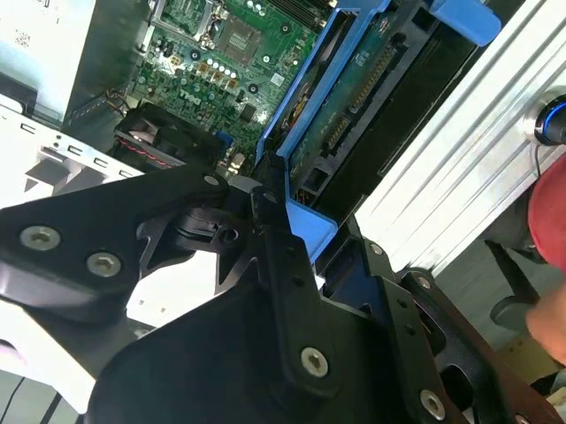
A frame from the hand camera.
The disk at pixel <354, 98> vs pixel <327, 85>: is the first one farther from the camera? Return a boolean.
false
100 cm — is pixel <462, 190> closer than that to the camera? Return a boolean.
true
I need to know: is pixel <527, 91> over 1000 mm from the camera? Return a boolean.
false
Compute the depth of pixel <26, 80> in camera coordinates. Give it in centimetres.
27.4
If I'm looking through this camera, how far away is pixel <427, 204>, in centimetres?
52.3
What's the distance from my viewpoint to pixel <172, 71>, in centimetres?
40.4
